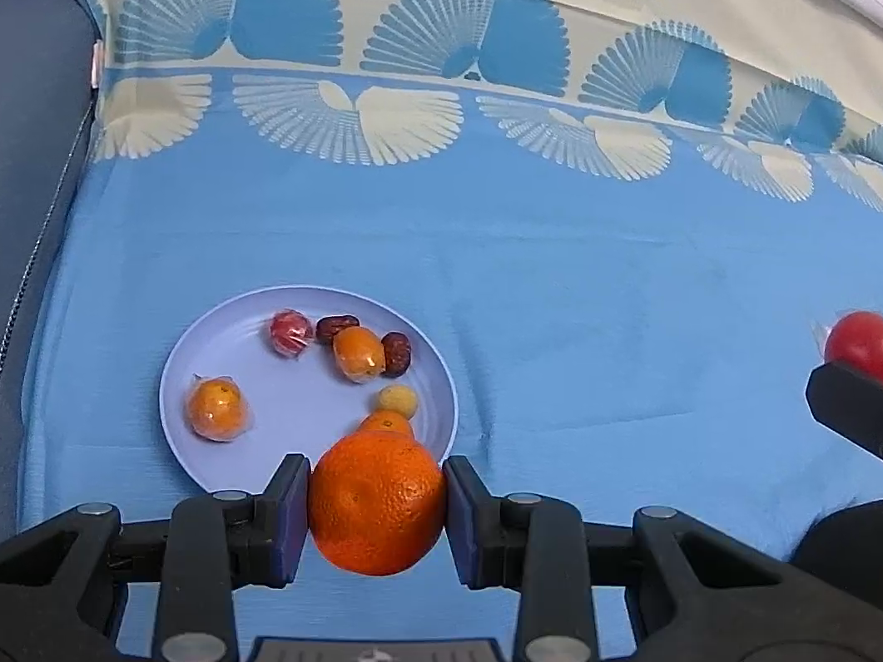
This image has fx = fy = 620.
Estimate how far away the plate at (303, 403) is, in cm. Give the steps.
Actual span ≈ 20.4 cm
Opposite edges: (159, 406), (443, 361)
Span in pixels = √((443 − 159)² + (406 − 361)²) = 288 px
Distance from the camera = focal length × actual span ÷ span in pixels = 620 × 20.4 ÷ 288 = 43.9 cm
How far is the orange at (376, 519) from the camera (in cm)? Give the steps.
Actual span ≈ 3.3 cm
Opposite edges: (376, 430), (376, 575)
Span in pixels = 575 − 430 = 145 px
Distance from the camera = focal length × actual span ÷ span in pixels = 620 × 3.3 ÷ 145 = 14.1 cm
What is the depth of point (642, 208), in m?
0.66
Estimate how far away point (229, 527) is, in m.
0.10
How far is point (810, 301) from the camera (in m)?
0.60
